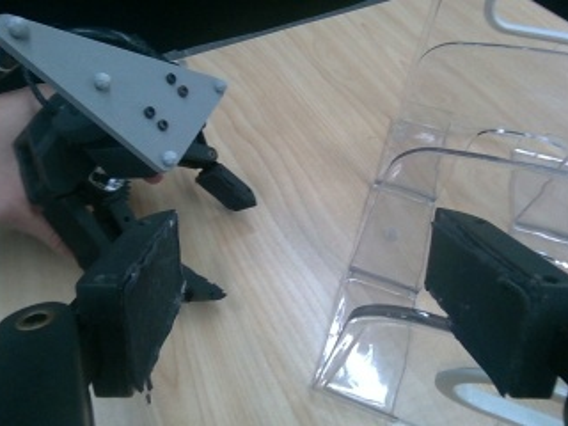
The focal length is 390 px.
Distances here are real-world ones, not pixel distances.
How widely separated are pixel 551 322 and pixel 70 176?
182 mm

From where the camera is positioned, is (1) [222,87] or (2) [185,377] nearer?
(1) [222,87]

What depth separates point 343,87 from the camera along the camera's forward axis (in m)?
0.369

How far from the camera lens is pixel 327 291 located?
0.832ft

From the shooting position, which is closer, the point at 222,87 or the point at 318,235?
the point at 222,87

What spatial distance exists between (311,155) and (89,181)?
7.25 inches

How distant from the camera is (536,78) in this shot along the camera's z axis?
1.243 ft

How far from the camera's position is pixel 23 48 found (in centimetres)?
12.1

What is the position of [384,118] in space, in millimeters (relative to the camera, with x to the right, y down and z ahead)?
(89, -85, 346)

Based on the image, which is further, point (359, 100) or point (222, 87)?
point (359, 100)

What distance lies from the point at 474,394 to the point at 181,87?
225mm

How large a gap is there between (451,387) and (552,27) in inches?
16.42

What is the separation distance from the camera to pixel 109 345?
0.217ft

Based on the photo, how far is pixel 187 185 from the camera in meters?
0.302

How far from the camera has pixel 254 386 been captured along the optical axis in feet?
0.724

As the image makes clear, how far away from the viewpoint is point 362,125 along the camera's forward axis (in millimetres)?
341

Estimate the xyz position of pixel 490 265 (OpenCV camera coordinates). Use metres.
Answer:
(0.041, 0.010, 0.077)
